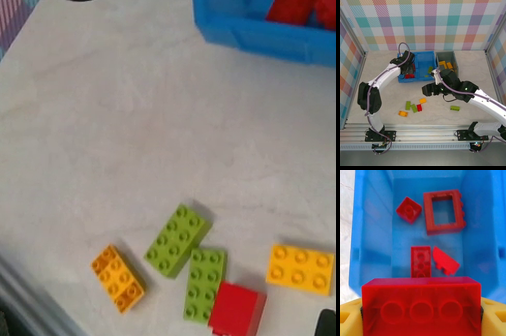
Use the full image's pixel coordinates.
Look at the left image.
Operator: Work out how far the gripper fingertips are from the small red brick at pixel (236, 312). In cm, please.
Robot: 24.2 cm
